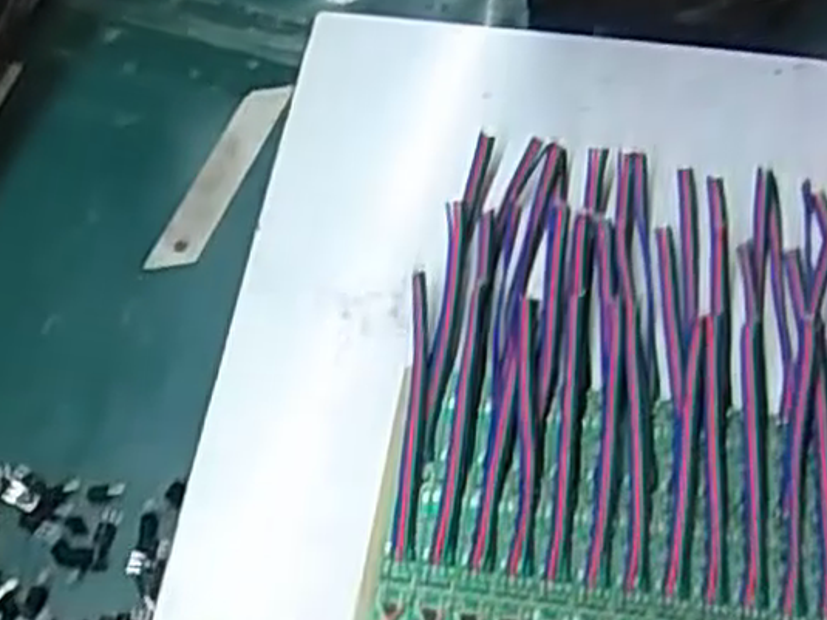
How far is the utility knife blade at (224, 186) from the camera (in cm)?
47.4
